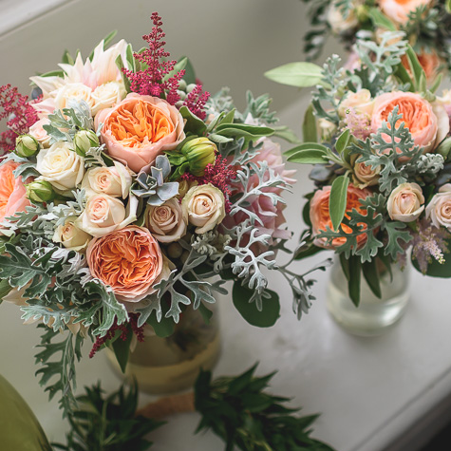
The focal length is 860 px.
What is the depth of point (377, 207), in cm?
74.3
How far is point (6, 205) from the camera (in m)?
0.688
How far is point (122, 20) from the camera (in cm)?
90.1
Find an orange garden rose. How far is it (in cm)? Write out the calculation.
Pixel: (140, 130)
Opposite edges: (100, 138), (183, 122)
Span in pixels = √((183 − 100)² + (138 − 122)²) = 85 px
Real span ≈ 6.7 cm
Distance = focal length × real span ÷ span in pixels = 860 × 6.7 ÷ 85 = 67.8 cm
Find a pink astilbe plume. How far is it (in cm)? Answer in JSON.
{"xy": [8, 112], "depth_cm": 71.5}
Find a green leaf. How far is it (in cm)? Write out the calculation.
Pixel: (296, 74)
Opposite edges: (265, 74), (323, 74)
Span in pixels = 323 − 265 = 58 px
Real span ≈ 5.8 cm
Distance = focal length × real span ÷ span in pixels = 860 × 5.8 ÷ 58 = 86.0 cm
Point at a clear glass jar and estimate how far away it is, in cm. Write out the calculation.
Pixel: (174, 354)
Opposite edges: (127, 381), (218, 328)
Span in pixels = √((218 − 127)² + (381 − 328)²) = 105 px
Real span ≈ 11.1 cm
Distance = focal length × real span ÷ span in pixels = 860 × 11.1 ÷ 105 = 90.9 cm
